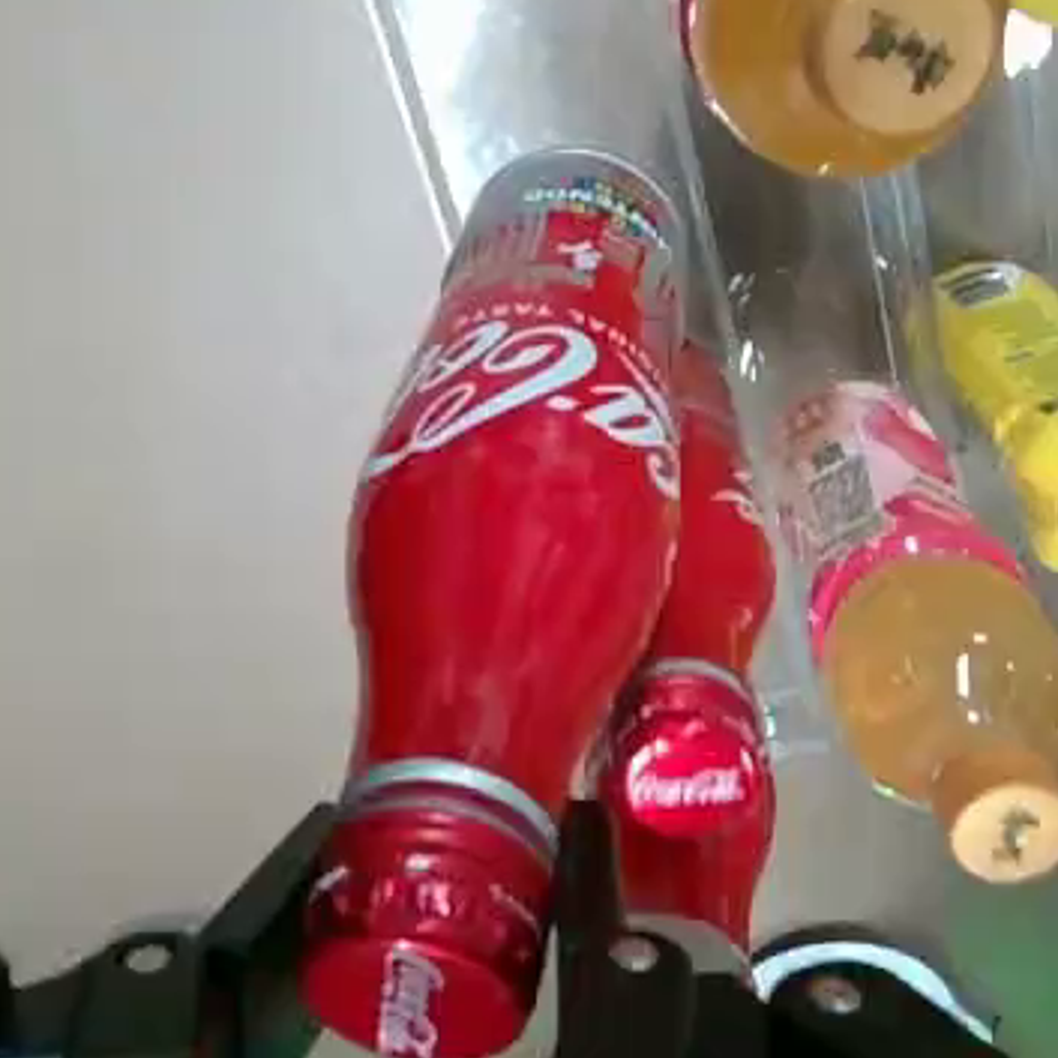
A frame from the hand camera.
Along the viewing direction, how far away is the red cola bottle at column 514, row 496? The camera is 0.159m from the red cola bottle at column 514, row 496.
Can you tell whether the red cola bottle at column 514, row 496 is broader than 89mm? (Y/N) N
